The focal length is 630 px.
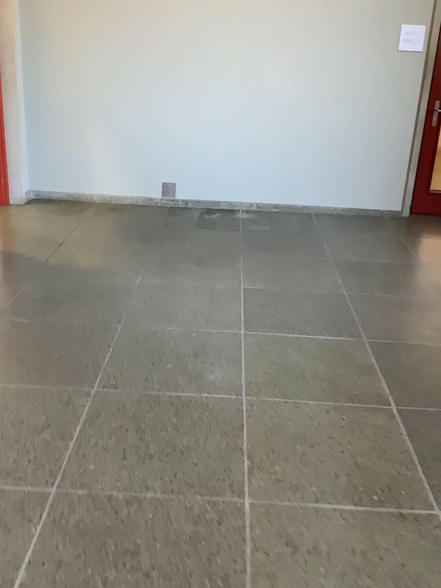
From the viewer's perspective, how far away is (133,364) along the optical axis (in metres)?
3.13

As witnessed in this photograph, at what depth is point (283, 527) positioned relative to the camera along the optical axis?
218 centimetres

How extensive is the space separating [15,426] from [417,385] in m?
1.86

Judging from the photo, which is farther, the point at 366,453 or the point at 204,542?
the point at 366,453

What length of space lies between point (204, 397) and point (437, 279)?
91.5 inches

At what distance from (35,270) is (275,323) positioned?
5.47ft

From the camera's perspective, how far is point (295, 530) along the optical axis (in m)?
2.17

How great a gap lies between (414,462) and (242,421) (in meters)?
0.71

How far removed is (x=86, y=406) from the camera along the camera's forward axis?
9.09ft

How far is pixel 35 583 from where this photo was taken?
1.91 m

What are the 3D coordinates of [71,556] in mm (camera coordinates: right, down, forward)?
(-462, 813, 2010)

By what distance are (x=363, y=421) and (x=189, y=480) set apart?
33.8 inches

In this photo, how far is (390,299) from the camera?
4.06 metres

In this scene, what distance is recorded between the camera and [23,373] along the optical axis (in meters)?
3.00

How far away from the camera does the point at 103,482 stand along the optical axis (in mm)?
2325

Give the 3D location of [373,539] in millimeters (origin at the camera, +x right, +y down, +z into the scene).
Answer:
(507, 815, 2144)

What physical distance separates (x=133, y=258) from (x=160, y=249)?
0.28m

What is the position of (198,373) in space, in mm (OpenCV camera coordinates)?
(-107, 385, 3079)

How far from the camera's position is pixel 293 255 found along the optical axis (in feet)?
15.6
